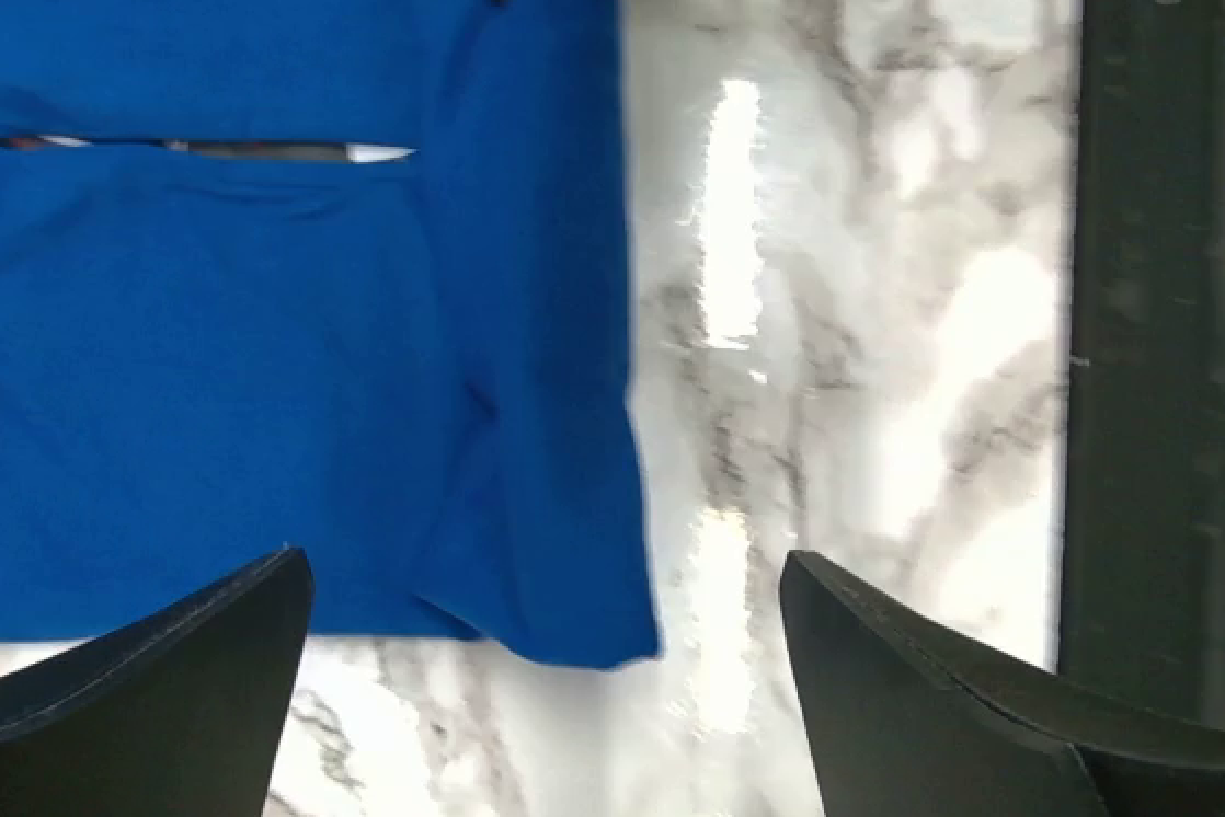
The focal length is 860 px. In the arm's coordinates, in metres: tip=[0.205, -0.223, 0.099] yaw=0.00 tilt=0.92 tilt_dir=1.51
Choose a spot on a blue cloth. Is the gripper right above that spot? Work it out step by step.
Blue cloth: pixel (158, 366)
Where the gripper would land: (531, 551)
Offset right in the picture: about -0.096 m
Offset up in the picture: about 0.048 m
Picture right, in the arm's axes = (cos(yaw), sin(yaw)) = (cos(0.00), sin(0.00)) = (1.000, 0.000)
Picture up, in the arm's axes = (-sin(yaw), cos(yaw)) = (0.000, 1.000)
Move = offset right * picture right + offset up * picture up = -0.096 * (1.000, 0.000) + 0.048 * (0.000, 1.000) = (-0.096, 0.048) m
New position = tip + move = (0.205, -0.223) + (-0.096, 0.048) = (0.109, -0.175) m
Distance to move = sqrt((-0.096)^2 + 0.048^2) = 0.107 m
Lined up (within 0.02 m)? 0.107 >= 0.02, so no
